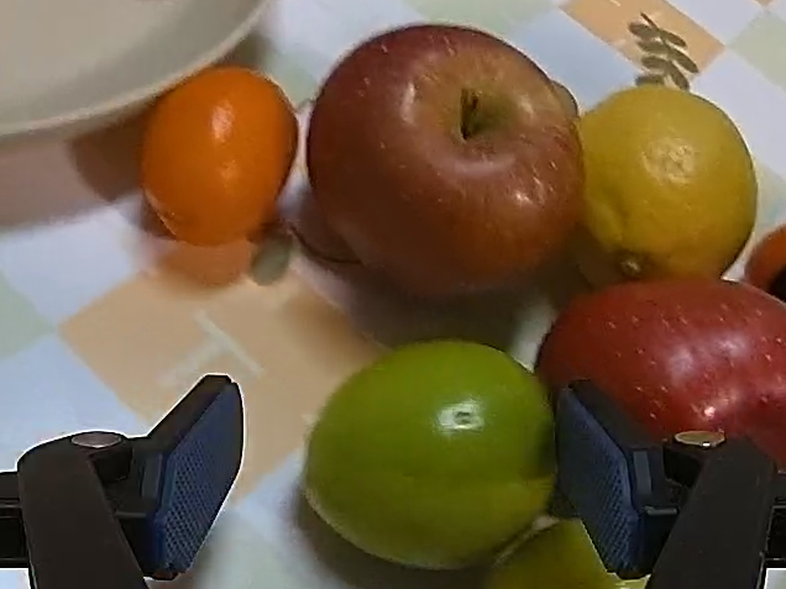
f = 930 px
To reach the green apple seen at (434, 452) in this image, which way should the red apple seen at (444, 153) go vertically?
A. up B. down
B. down

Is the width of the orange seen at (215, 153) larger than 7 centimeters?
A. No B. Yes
A. No

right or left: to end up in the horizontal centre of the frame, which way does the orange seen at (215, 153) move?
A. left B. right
B. right

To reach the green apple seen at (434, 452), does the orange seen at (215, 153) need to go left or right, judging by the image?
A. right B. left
A. right

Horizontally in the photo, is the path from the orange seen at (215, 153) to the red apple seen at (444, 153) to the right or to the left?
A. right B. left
A. right

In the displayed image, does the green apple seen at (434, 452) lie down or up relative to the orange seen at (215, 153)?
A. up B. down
B. down

